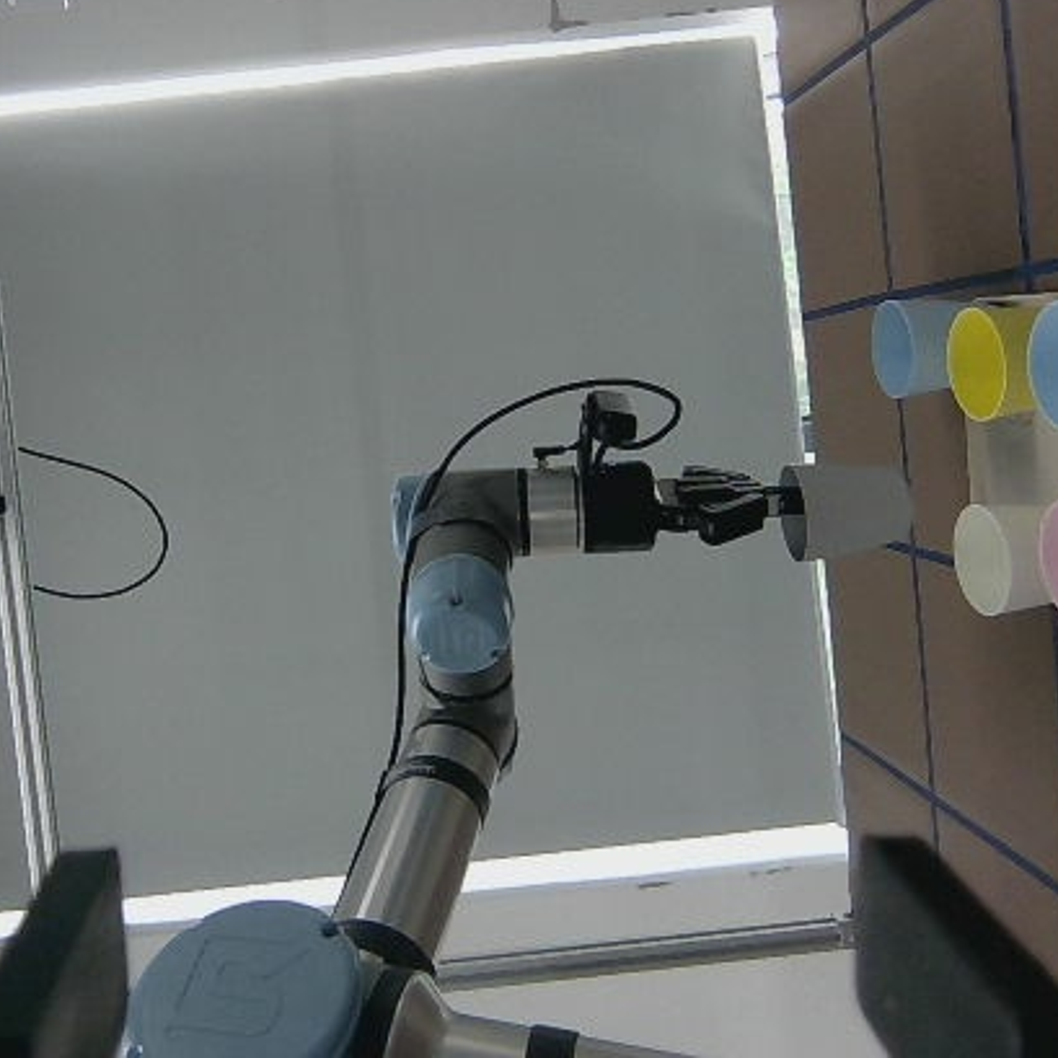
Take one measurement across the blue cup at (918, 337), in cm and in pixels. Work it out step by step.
Actual size ≈ 6.9 cm
Opposite edges: (918, 301), (918, 391)
Apparent size = 391 - 301 = 90 px
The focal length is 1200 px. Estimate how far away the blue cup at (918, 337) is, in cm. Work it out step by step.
Depth = focal length * actual size / apparent size = 1200 * 6.9 / 90 = 92.0 cm
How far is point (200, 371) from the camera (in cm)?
213.6
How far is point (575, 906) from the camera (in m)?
2.214
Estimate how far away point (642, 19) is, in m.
2.107
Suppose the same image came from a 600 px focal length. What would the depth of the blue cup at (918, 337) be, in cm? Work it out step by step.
Depth = focal length * actual size / apparent size = 600 * 6.9 / 90 = 46.0 cm
